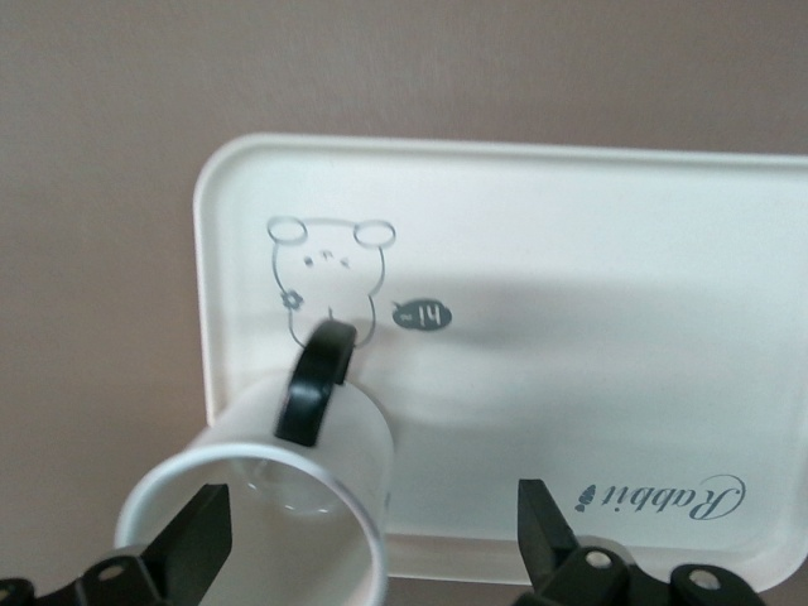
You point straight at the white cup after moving 0.9 centimetres left and 0.6 centimetres up.
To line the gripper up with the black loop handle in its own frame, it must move 3.6 centimetres up.
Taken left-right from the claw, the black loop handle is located 2.2 centimetres left.
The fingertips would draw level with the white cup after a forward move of 3.8 centimetres.
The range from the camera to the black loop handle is 17.2 centimetres.
